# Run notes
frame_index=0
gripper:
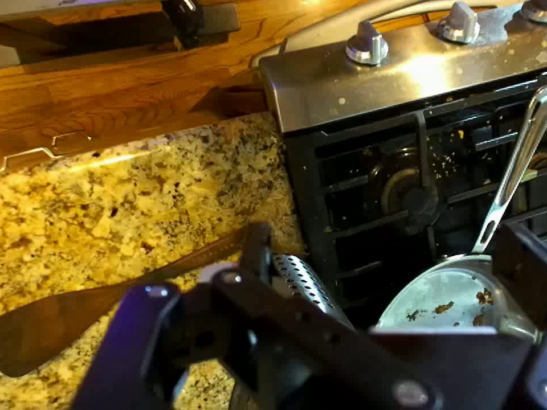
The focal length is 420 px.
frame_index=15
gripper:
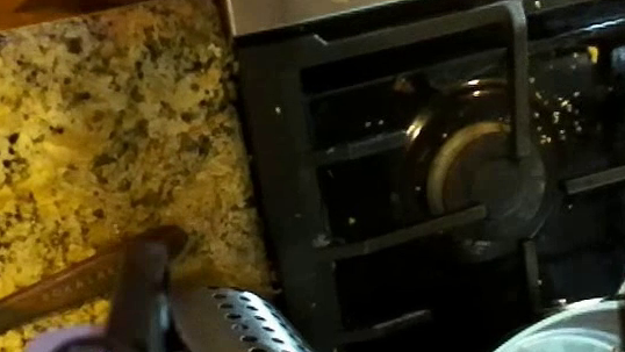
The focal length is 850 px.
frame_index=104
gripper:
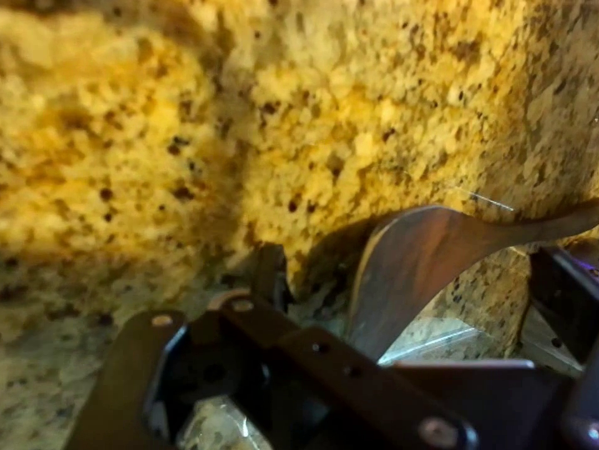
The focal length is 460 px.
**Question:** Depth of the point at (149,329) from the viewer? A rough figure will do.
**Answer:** Around 108 millimeters.

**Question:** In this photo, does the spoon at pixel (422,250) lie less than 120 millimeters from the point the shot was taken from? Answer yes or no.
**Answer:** No.

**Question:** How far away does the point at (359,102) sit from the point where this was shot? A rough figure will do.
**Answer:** Around 161 millimeters.

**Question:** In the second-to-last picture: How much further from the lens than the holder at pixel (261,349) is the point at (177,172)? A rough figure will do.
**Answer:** Around 90 millimeters.

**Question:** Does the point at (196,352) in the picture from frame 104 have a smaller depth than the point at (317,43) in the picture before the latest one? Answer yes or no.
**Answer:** Yes.

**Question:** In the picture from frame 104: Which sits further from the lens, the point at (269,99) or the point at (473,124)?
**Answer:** The point at (473,124).

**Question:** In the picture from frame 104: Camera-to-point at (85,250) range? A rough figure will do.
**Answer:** Around 123 millimeters.

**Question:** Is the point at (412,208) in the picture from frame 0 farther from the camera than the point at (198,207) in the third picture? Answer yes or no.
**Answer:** Yes.

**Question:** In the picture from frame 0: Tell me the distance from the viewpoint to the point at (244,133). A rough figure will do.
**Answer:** Around 492 millimeters.

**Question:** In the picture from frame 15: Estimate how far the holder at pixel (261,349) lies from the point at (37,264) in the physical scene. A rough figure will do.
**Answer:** Around 155 millimeters.

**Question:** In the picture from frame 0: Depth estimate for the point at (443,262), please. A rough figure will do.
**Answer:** Around 536 millimeters.

